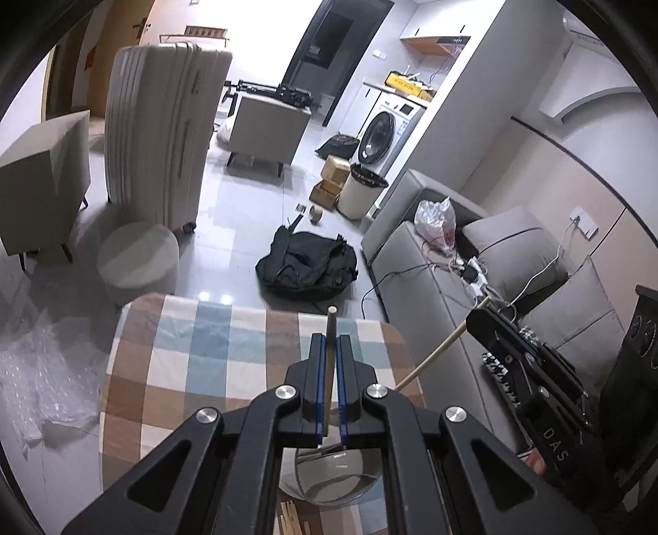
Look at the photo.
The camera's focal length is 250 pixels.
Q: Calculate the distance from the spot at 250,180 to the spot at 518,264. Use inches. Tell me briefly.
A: Straight line: 57 in.
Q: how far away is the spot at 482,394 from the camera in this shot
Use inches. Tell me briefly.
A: Roughly 21 in.
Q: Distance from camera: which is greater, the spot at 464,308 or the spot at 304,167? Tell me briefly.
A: The spot at 304,167.
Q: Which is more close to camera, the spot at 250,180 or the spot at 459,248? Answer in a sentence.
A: The spot at 459,248 is closest.
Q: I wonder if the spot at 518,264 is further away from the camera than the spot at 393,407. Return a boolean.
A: True
